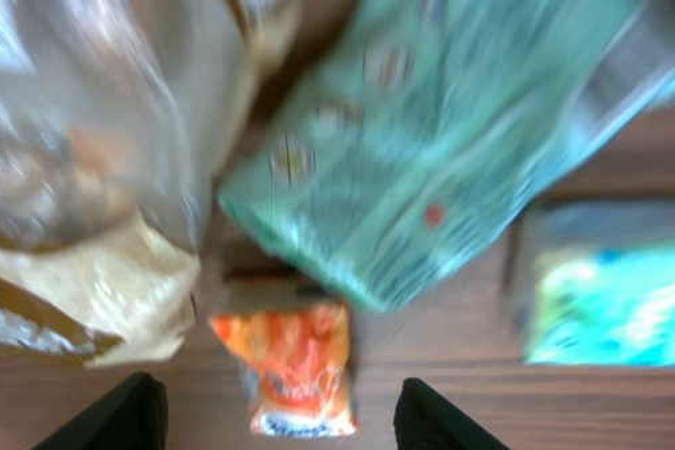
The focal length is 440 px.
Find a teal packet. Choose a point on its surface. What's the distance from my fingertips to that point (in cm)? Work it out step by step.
Where the fingertips would meet: at (273, 398), depth ≈ 9.5 cm
Teal packet: at (609, 283), depth ≈ 12.6 cm
Ahead = object depth − fingertip depth = 12.6 − 9.5 = 3.1 cm
Right of the fingertips ≈ 9.8 cm
Down from the fingertips ≈ -2.2 cm
Straight-line distance = √(ahead² + right² + down²) = √(3.1² + 9.8² + (-2.2)²) = 10.5 cm
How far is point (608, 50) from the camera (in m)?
0.094
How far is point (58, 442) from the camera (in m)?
0.064
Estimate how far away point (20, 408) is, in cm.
29.6
